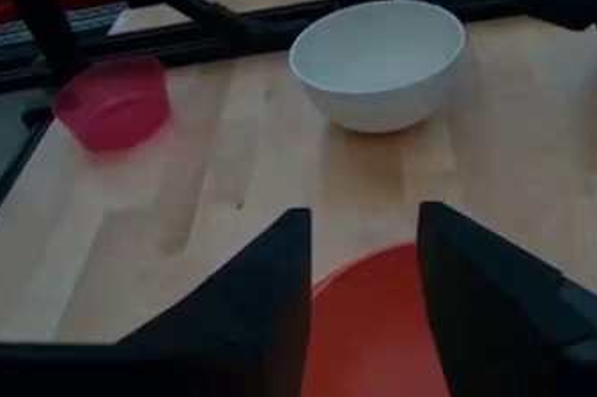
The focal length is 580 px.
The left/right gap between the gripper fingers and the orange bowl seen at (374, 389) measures 0.026 m to the right.
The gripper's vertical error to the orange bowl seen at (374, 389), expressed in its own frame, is 0.181 m down.
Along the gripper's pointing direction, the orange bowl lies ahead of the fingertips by 0.143 m.
